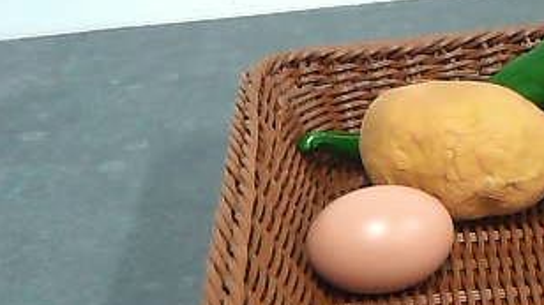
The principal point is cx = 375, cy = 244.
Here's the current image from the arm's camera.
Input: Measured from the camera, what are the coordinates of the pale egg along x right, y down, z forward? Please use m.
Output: (0.002, -0.002, 0.309)
